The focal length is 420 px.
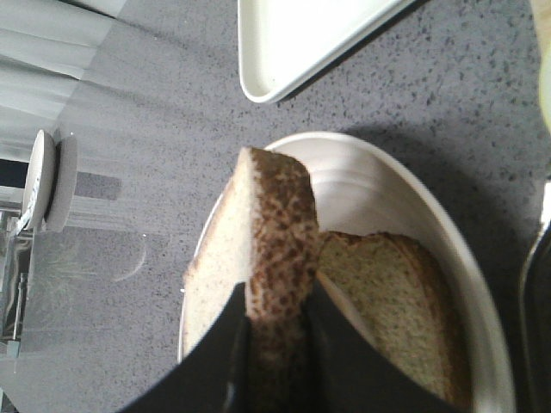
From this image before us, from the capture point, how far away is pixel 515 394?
5.20 inches

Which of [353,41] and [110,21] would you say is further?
[110,21]

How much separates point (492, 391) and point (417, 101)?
111mm

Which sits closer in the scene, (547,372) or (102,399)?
(547,372)

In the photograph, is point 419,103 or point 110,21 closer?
point 419,103

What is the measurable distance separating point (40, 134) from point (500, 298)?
0.995 meters

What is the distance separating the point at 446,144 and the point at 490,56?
3.5cm

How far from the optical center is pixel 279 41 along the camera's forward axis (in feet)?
0.885

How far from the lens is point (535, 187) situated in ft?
0.451

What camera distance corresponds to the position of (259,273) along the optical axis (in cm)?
10.0

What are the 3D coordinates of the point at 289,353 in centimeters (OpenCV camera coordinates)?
(0.4, 3.4, 9.3)

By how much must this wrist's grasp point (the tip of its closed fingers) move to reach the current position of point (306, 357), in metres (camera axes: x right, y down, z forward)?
(0.004, 0.003, -0.024)

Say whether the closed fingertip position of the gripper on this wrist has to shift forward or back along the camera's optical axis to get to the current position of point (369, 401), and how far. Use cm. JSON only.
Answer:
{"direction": "back", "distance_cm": 5.5}

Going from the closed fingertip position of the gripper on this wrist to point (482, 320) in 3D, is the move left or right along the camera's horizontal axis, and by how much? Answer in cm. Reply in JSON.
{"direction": "right", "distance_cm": 5.6}

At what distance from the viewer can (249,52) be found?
0.924 feet

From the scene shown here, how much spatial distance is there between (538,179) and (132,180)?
1.361 feet

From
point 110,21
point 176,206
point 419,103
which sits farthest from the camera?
point 110,21

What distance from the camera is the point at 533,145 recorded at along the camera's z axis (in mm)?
140

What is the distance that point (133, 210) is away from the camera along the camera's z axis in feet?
1.481

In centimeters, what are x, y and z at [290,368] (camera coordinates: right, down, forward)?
(0.4, 3.7, 9.3)

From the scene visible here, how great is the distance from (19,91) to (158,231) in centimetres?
65.3

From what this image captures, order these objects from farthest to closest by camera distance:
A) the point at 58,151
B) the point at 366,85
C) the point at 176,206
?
the point at 58,151 > the point at 176,206 > the point at 366,85

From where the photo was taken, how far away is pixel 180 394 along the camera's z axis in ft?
0.216

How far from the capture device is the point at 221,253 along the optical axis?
0.164 m

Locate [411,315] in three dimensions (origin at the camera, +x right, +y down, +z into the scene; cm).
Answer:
(4.7, 4.0, 14.4)

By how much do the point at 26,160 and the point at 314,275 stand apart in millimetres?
1247

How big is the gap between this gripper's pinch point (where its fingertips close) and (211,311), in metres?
0.064
